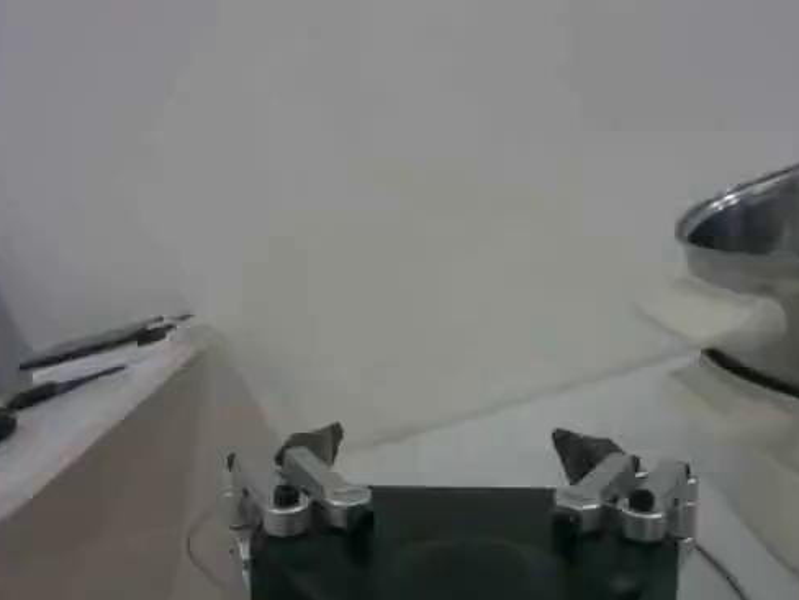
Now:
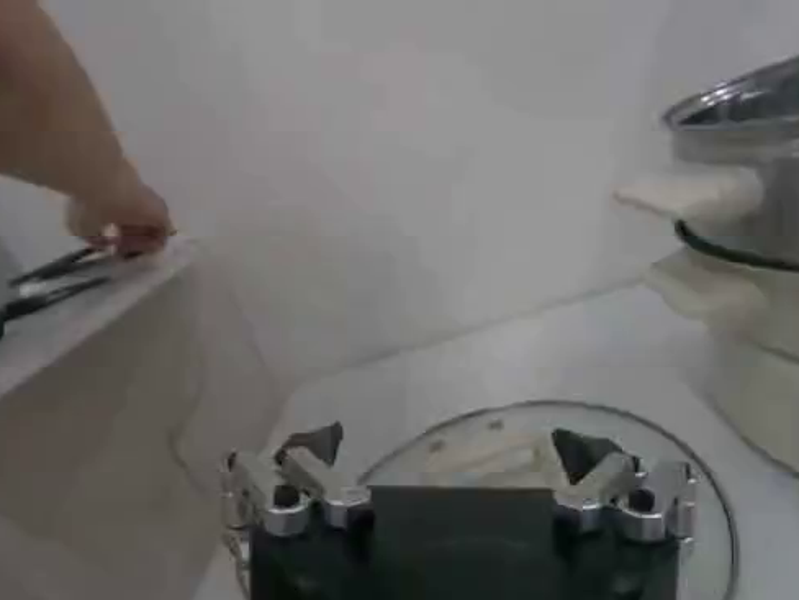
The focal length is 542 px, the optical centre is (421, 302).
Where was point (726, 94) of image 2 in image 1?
[735, 198]
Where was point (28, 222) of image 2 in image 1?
[44, 304]
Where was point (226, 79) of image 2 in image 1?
[244, 170]
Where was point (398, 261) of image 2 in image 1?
[410, 343]
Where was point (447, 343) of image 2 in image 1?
[459, 425]
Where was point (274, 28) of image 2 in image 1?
[291, 123]
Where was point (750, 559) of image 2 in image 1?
out of view
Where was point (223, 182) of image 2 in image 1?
[237, 267]
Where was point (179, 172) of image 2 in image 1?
[194, 257]
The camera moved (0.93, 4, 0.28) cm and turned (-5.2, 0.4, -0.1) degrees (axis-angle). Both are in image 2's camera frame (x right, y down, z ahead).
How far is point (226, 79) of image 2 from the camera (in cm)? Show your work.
Same point in image 1: (244, 170)
Lens distortion: small
With the camera's turn undone = (244, 170) rotated by (5.2, -0.4, 0.1) degrees = (235, 116)
Parallax in y = 116 - 79 = 37 px
Pixels from centre = 116 - 302 = -186 px
Depth = (focal length * move down - pixels from centre * move ahead) / parallax = (542 * 4 - (-186) * 0.28) / 37 = (2168 - (-52.08)) / 37 = 2220.08 / 37 = 60.0 cm
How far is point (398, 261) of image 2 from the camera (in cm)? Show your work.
Same point in image 1: (410, 343)
Lens distortion: small
With the camera's turn undone = (410, 343) rotated by (5.2, -0.4, 0.1) degrees = (406, 294)
Parallax in y = 294 - 261 = 33 px
Pixels from centre = 294 - 302 = -8 px
Depth = (focal length * move down - pixels from centre * move ahead) / parallax = (542 * 4 - (-8) * 0.28) / 33 = (2168 - (-2.24)) / 33 = 2170.24 / 33 = 65.8 cm
